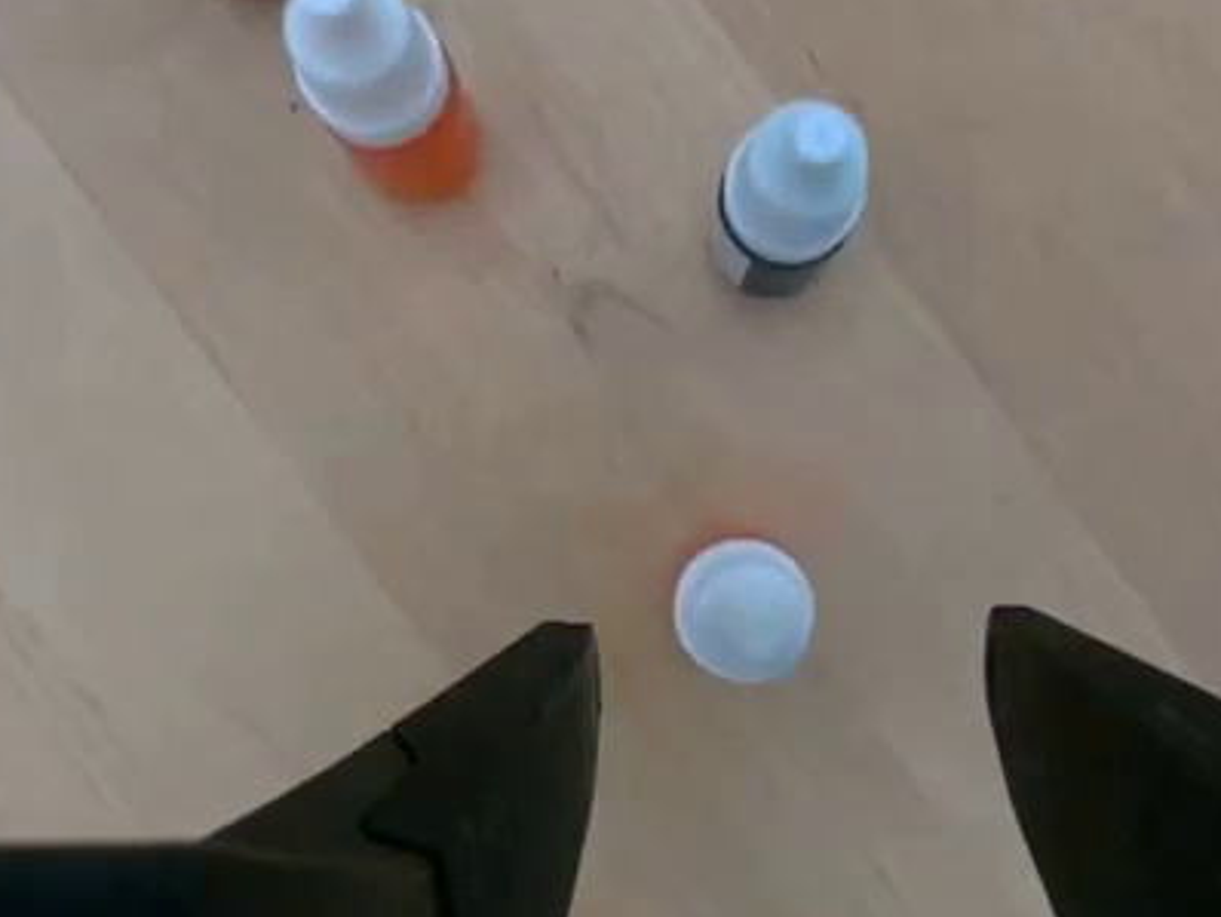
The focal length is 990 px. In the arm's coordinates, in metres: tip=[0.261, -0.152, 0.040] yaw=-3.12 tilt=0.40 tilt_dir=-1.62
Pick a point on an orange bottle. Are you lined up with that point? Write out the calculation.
Orange bottle: pixel (381, 78)
Going straight down, the gripper lands at: (796, 643)
Error right in the image ≈ -0.048 m
Error up in the image ≈ 0.064 m
Image right, in the arm's axes = (cos(yaw), sin(yaw)) = (cos(-3.12), sin(-3.12)) = (-1.000, -0.022)
Image up, in the arm's axes = (-sin(yaw), cos(yaw)) = (0.022, -1.000)
Move = error right * image right + error up * image up = -0.048 * (-1.000, -0.022) + 0.064 * (0.022, -1.000) = (0.049, -0.063) m
New position = tip + move = (0.261, -0.152) + (0.049, -0.063) = (0.310, -0.215) m
Distance to move = sqrt(0.049^2 + (-0.063)^2) = 0.080 m
Lined up (within 0.02 m)? 0.080 >= 0.02, so no
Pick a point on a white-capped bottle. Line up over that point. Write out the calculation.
White-capped bottle: pixel (743, 608)
Going straight down, the gripper lands at: (796, 643)
Error right in the image ≈ -0.006 m
Error up in the image ≈ 0.004 m
Image right, in the arm's axes = (cos(yaw), sin(yaw)) = (cos(-3.12), sin(-3.12)) = (-1.000, -0.022)
Image up, in the arm's axes = (-sin(yaw), cos(yaw)) = (0.022, -1.000)
Move = error right * image right + error up * image up = -0.006 * (-1.000, -0.022) + 0.004 * (0.022, -1.000) = (0.006, -0.004) m
New position = tip + move = (0.261, -0.152) + (0.006, -0.004) = (0.267, -0.156) m
Distance to move = sqrt(0.006^2 + (-0.004)^2) = 0.007 m
Lined up before moving (within 0.02 m)? 0.007 < 0.02, so yes
